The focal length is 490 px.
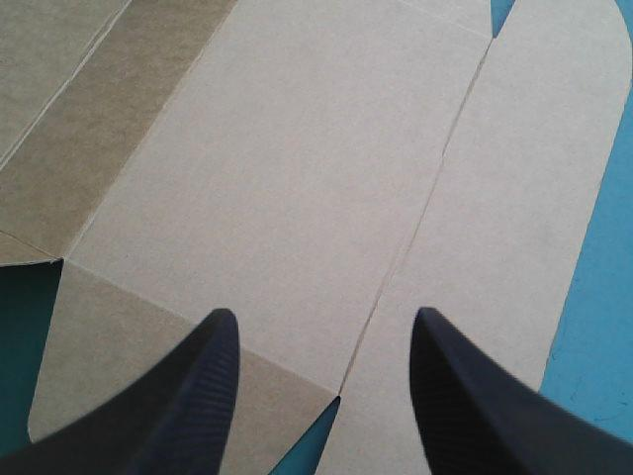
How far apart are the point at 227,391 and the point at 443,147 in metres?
0.264

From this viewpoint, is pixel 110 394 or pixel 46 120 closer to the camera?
pixel 110 394

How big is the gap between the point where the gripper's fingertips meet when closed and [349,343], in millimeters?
174

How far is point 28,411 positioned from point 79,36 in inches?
10.42

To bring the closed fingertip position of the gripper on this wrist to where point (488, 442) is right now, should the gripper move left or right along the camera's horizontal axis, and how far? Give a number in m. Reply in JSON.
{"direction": "right", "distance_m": 0.024}

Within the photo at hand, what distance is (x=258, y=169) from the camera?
0.332 metres

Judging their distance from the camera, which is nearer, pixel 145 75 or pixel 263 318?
pixel 263 318

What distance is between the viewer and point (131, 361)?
0.287 meters

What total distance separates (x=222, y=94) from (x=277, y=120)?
0.046 meters

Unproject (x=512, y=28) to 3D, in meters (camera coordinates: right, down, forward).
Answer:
(0.148, -0.140, 0.371)

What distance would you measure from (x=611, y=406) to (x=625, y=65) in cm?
23.7

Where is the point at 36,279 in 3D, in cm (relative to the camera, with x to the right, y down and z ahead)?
(-17.4, 4.0, 30.6)

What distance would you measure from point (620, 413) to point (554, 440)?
263mm

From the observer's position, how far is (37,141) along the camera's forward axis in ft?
1.118

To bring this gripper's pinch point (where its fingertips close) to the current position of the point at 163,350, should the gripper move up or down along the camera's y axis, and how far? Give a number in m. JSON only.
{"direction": "down", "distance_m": 0.048}

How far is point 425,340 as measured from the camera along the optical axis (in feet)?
0.345

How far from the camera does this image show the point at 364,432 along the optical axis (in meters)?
0.273

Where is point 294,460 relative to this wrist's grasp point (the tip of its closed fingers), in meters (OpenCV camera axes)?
(-0.013, 0.102, 0.147)

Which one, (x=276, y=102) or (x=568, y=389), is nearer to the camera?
(x=568, y=389)

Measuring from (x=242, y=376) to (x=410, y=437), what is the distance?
3.94 inches

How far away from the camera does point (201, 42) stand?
37.1 cm

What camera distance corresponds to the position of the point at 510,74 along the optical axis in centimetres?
35.6

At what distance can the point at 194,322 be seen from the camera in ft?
0.969

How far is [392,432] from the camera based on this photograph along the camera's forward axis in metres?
0.273

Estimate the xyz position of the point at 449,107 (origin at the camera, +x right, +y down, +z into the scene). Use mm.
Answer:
(95, -76, 347)
